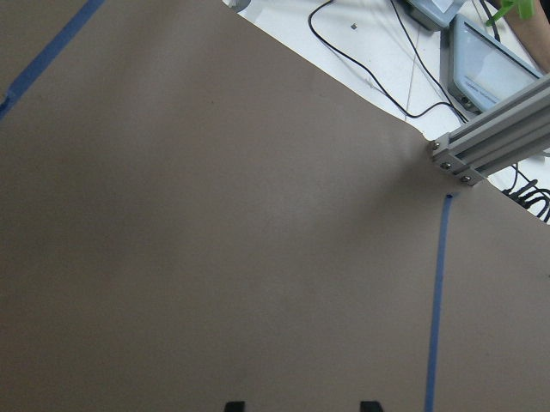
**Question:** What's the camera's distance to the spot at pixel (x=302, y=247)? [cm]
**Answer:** ~36.0 cm

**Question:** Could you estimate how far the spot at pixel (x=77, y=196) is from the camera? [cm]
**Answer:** ~27.7 cm

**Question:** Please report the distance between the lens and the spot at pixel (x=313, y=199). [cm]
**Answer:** ~38.6 cm

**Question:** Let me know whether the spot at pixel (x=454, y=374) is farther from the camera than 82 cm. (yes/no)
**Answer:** no

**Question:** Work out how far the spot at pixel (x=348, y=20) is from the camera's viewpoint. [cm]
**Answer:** ~70.9 cm

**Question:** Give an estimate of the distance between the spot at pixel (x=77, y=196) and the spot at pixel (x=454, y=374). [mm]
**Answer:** ~386 mm

